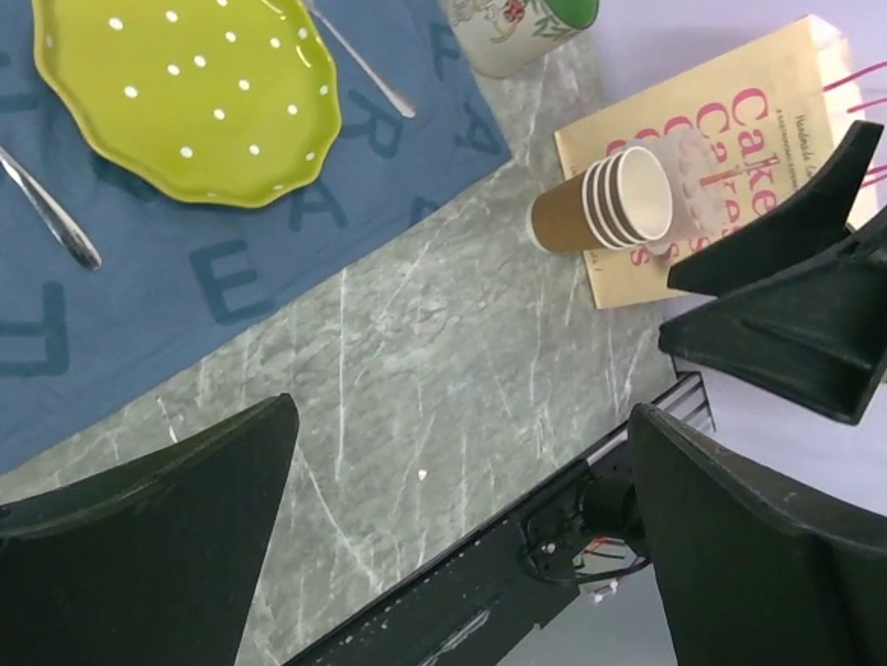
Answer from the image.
**tool tip to the blue cloth at (190, 276), distance please
Roughly is fine.**
Roughly 32 cm

**Still short of the yellow-green plate at (197, 79) after the jaws advance 20 cm straight ahead? (Y/N)**
Y

